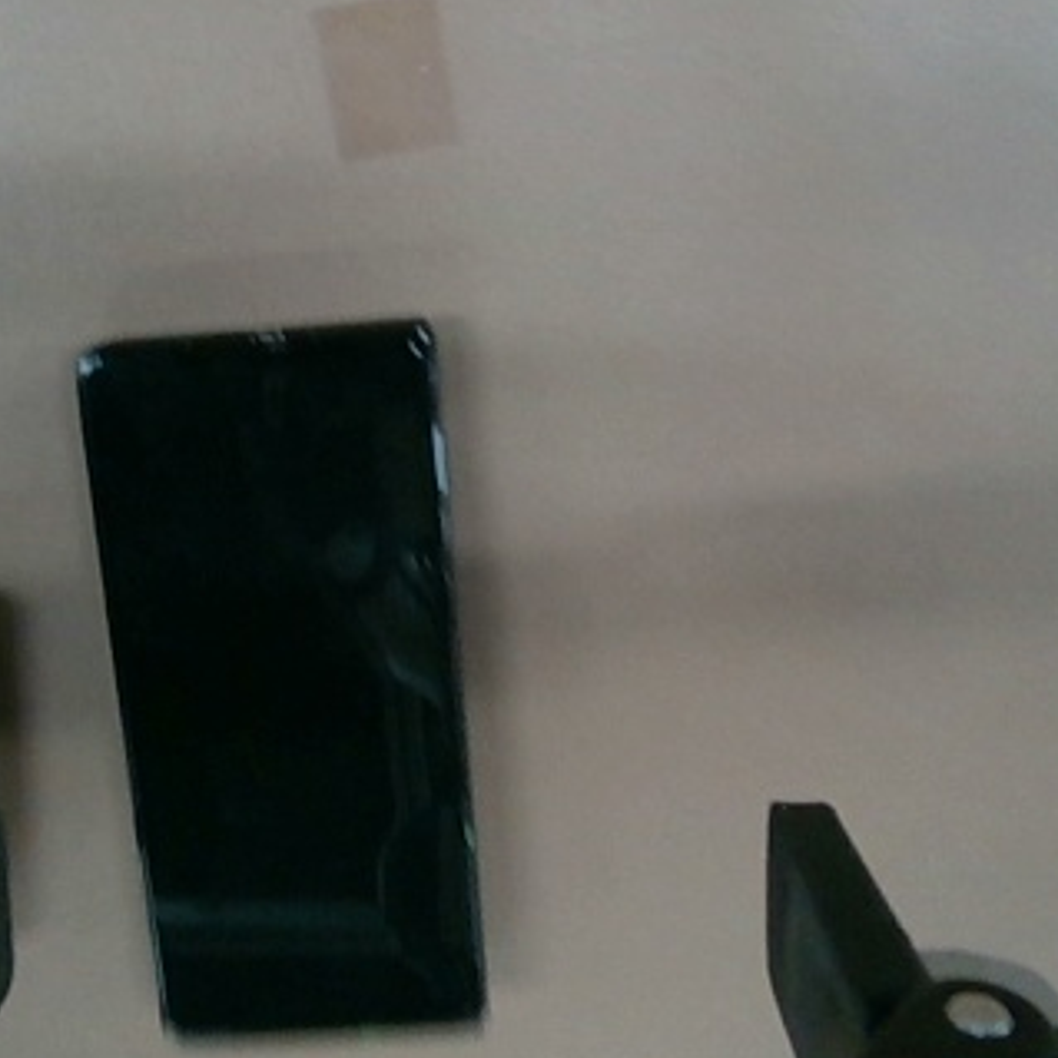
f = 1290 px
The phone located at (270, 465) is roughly 6.8 centimetres across.
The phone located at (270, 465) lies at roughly 25.2 centimetres from the camera.
